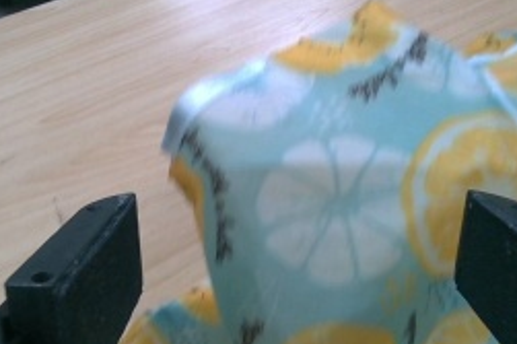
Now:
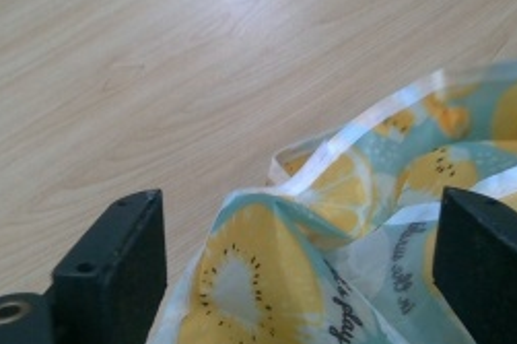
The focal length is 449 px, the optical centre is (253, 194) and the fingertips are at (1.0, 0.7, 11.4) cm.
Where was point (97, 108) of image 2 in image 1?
[190, 73]
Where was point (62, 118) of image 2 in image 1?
[160, 78]
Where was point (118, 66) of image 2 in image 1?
[209, 47]
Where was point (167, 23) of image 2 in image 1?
[251, 22]
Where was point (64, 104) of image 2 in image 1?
[163, 69]
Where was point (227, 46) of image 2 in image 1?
[298, 39]
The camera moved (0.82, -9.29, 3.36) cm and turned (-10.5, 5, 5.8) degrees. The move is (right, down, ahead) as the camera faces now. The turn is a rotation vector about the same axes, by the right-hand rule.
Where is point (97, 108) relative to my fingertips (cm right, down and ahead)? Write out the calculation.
Match in image 1: (190, 73)
Lens distortion: small
Without the rotation = (190, 73) rotated by (10.5, -5, -5.8) degrees = (126, -14)
Shift in y = -14 - 108 = -122 px
Pixels from centre = -14 - 194 = -208 px
Depth = (focal length · move down - pixels from centre · move ahead) / shift = (449 · (-9.29) - (-208) · 3.36) / (-122) = (-4171.21 - (-698.88)) / (-122) = -3472.33 / (-122) = 28.5 cm
Right of the camera = (x - centre x) · depth / focal length = (97 - 253) · 28.5 / 449 = -9.9 cm
Down from the camera = (y - centre y) · depth / focal length = (108 - 194) · 28.5 / 449 = -5.5 cm
Offset = (right, down, depth) - fingertips = (-9.9, -5.5, 28.5) - (1.0, 0.7, 11.4) = (-10.9, -6.2, 17.1) cm
Between the fingers? no
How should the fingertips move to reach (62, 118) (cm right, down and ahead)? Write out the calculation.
Match in image 1: (160, 78)
Lens distortion: small
Without the rotation = (160, 78) rotated by (10.5, -5, -5.8) degrees = (94, -6)
Shift in y = -6 - 118 = -124 px
Pixels from centre = -6 - 194 = -200 px
Depth = (focal length · move down - pixels from centre · move ahead) / shift = (449 · (-9.29) - (-200) · 3.36) / (-124) = (-4171.21 - (-672)) / (-124) = -3499.21 / (-124) = 28.2 cm
Right of the camera = (x - centre x) · depth / focal length = (62 - 253) · 28.2 / 449 = -12.0 cm
Down from the camera = (y - centre y) · depth / focal length = (118 - 194) · 28.2 / 449 = -4.8 cm
Offset = (right, down, depth) - fingertips = (-12.0, -4.8, 28.2) - (1.0, 0.7, 11.4) = (-13.0, -5.5, 16.8) cm
Between the fingers? no
